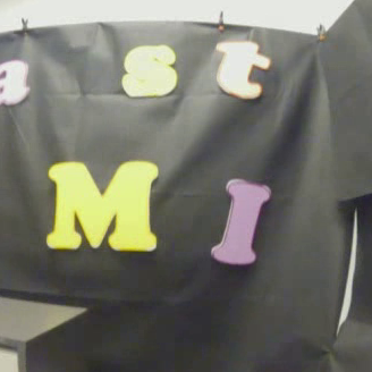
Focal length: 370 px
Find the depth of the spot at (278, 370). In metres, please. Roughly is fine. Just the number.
1.01
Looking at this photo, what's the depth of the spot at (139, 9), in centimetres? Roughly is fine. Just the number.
131
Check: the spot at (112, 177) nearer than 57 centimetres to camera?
no
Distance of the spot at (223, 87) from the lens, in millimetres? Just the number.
1187
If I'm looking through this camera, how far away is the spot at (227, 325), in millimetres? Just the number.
1074
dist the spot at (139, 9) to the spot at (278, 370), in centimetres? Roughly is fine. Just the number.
156
